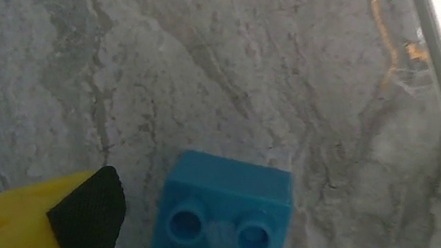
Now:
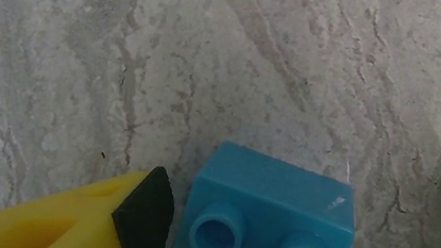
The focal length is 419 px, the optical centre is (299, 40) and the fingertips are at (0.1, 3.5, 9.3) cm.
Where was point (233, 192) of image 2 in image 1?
[195, 188]
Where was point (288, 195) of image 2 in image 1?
[239, 185]
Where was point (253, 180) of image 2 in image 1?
[211, 177]
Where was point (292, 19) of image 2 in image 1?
[230, 46]
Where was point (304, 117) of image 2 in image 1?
[248, 123]
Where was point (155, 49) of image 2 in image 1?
[120, 82]
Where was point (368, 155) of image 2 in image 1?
[302, 147]
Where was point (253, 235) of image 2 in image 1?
[215, 219]
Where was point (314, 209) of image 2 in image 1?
[261, 193]
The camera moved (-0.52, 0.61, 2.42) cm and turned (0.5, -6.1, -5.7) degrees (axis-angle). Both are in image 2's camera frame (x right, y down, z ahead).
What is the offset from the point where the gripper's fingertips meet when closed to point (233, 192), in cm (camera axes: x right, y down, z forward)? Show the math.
In image 1: (195, 188)
Lens distortion: small, but the point shifts too little to triangulate reliably
Estimated depth ≈ 7.6 cm
Right of the camera = (x − centre x) × depth ÷ focal length = (233 − 299) × 7.6 ÷ 419 = -1.2 cm
Down from the camera = (y − centre y) × depth ÷ focal length = (192 − 40) × 7.6 ÷ 419 = 2.8 cm
From the fingertips = (right, down, depth) − fingertips = (-1.2, 2.8, 7.6) − (0.1, 3.5, 9.3) = (-1.3, -0.7, -1.7) cm
Between the fingers? maybe
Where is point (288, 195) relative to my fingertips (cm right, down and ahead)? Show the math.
In image 1: (239, 185)
Lens distortion: small
With the camera's turn undone = (239, 185) rotated by (-0.5, 6.1, 5.7) degrees = (270, 183)
Parallax in x = 270 − 288 = -18 px
Pixels from centre = 270 − 299 = -29 px
Depth = (focal length × move right − pixels from centre × move ahead) ÷ parallax = (419 × (-0.52) − (-29) × 2.42) ÷ (-18) = (-217.88 − (-70.18)) ÷ (-18) = -147.7 ÷ (-18) = 8.2 cm
Right of the camera = (x − centre x) × depth ÷ focal length = (288 − 299) × 8.2 ÷ 419 = -0.2 cm
Down from the camera = (y − centre y) × depth ÷ focal length = (195 − 40) × 8.2 ÷ 419 = 3.0 cm
From the fingertips = (right, down, depth) − fingertips = (-0.2, 3.0, 8.2) − (0.1, 3.5, 9.3) = (-0.3, -0.5, -1.1) cm
Between the fingers? yes
